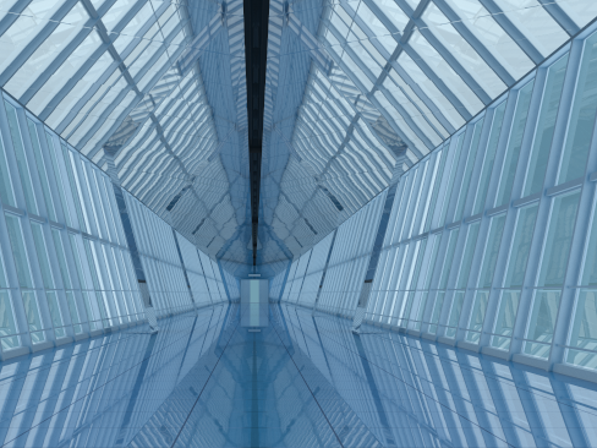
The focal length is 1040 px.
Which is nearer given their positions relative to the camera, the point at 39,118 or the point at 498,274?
the point at 498,274

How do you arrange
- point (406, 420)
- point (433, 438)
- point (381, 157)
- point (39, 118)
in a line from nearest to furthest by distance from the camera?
point (433, 438), point (406, 420), point (39, 118), point (381, 157)

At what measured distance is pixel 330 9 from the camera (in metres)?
10.7

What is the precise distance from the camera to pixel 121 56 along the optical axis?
45.3 feet

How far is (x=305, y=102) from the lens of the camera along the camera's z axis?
16203mm

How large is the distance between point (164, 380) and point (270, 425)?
4075mm

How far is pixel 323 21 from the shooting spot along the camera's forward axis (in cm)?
1116

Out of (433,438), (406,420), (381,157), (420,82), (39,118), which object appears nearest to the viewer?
(433,438)

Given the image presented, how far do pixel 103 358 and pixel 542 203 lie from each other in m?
6.56

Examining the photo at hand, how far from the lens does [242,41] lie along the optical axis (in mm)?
11565

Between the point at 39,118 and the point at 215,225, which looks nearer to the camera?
the point at 39,118

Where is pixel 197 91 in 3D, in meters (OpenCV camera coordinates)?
(-1.49, -1.94, 15.32)

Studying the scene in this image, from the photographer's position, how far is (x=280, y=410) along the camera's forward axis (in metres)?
8.67

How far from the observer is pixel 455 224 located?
72.5 feet

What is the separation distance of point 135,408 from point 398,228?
56.8 ft

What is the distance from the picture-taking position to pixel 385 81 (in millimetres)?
15830

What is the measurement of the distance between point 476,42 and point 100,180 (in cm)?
1345

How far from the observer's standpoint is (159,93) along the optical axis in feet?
53.1

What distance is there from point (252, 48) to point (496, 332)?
707 inches

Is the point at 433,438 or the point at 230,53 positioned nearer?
the point at 433,438

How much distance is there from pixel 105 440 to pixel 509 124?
1375 cm

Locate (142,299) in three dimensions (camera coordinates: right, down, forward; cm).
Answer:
(-365, 165, 2534)

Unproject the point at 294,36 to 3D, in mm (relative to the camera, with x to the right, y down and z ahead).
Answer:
(-40, -2085, 11580)
